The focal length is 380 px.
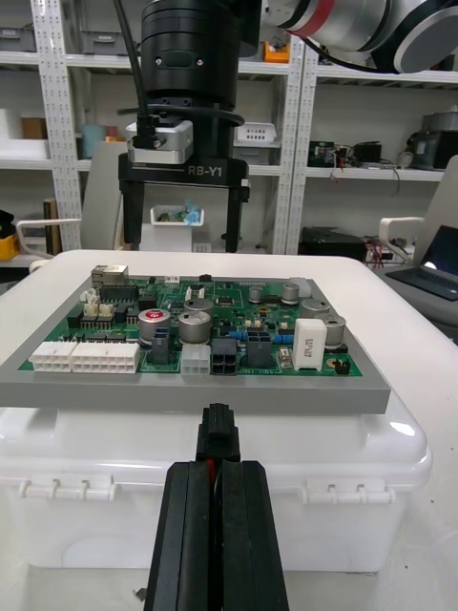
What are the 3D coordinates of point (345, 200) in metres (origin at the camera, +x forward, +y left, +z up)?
(2.816, -0.905, 0.786)

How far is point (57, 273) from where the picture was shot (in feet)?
2.49

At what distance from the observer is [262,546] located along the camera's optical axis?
3.11 inches

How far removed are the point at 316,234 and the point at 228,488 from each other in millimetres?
2824

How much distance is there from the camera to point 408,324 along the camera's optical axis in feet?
1.97

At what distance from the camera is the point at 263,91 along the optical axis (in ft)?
8.09

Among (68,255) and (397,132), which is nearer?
(68,255)

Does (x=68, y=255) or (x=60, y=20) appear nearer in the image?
(x=68, y=255)

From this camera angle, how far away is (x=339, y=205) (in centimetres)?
283.0

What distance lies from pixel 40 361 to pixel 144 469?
7.8cm

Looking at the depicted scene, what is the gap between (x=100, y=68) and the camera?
2128mm

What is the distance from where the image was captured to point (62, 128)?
2.21 meters

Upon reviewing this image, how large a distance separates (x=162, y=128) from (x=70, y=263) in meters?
0.64

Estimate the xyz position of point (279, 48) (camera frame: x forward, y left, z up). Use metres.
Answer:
(2.201, -0.316, 1.523)

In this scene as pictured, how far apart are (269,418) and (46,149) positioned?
2620mm

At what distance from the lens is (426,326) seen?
0.59 m

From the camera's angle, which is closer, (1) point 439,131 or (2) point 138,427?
(2) point 138,427

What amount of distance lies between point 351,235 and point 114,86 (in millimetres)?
1966

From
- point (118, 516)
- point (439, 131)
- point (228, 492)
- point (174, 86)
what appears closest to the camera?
point (228, 492)

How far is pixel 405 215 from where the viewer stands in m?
2.89

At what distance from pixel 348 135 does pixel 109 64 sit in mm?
1708

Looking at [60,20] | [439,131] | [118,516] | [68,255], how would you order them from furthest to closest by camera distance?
1. [439,131]
2. [60,20]
3. [68,255]
4. [118,516]

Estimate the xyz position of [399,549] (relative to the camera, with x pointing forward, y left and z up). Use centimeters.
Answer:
(25.2, -11.8, -16.8)
